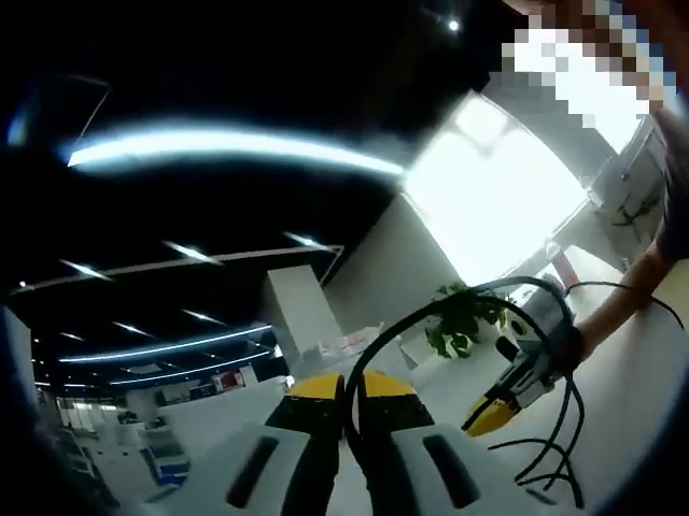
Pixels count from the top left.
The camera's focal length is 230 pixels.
How far away from the viewer does the spot at pixel (x=377, y=127) sit? Tell me briefly. From the lens, the spot at pixel (x=377, y=127) is about 7.2 feet away.
How far away from the viewer does the spot at pixel (x=488, y=358) sit? Tell me briefly. From the lens, the spot at pixel (x=488, y=358) is about 2.0 feet away.
How far away from the viewer does the spot at pixel (x=392, y=373) sit? Tell me briefly. From the lens, the spot at pixel (x=392, y=373) is about 2.5 feet away.
How far away from the viewer does the spot at pixel (x=468, y=215) sit? Tell me briefly. From the lens, the spot at pixel (x=468, y=215) is about 7.6 feet away.
How far away from the viewer does the spot at pixel (x=415, y=217) sit? Tell me briefly. From the lens, the spot at pixel (x=415, y=217) is about 9.4 feet away.
